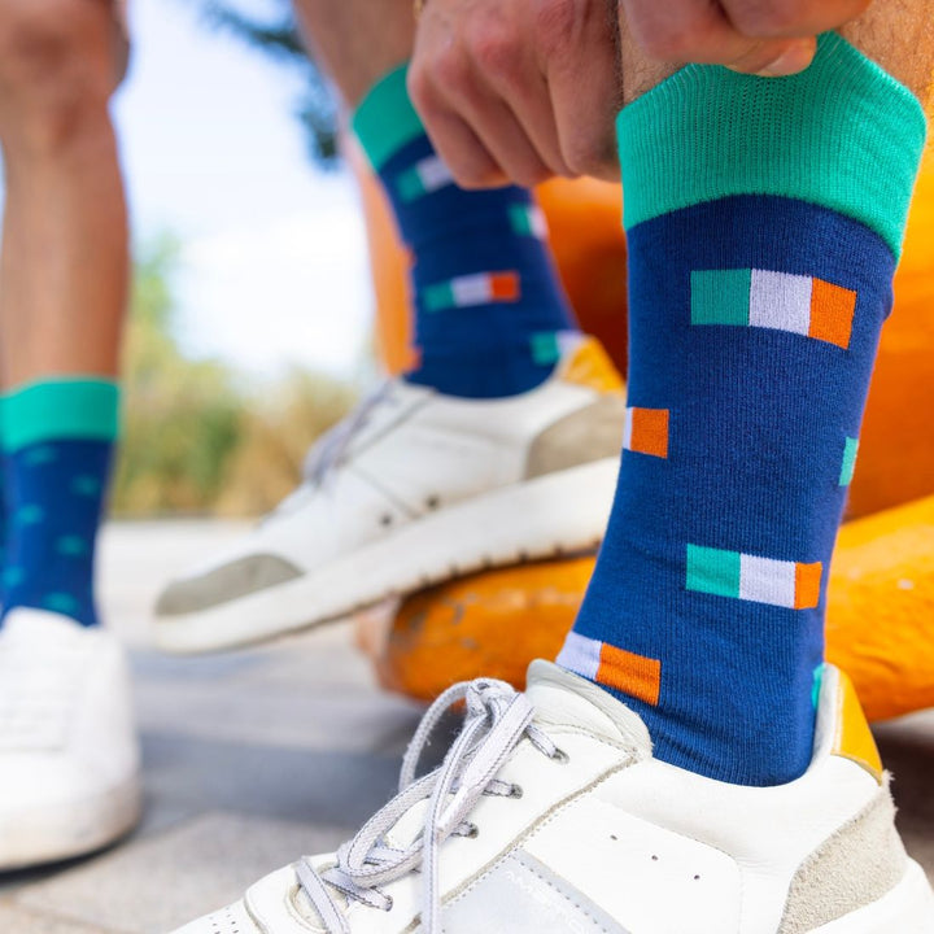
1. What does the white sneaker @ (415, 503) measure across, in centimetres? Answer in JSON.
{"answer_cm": 9.8}
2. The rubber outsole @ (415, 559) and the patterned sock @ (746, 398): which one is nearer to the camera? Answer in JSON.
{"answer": "patterned sock"}
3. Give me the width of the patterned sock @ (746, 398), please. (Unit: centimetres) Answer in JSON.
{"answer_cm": 8.4}
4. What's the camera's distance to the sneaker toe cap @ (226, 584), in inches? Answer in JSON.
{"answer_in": 29.6}
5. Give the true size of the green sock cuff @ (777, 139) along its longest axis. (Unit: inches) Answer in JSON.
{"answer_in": 4.2}
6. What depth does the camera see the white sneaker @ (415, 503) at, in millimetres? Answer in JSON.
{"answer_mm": 755}
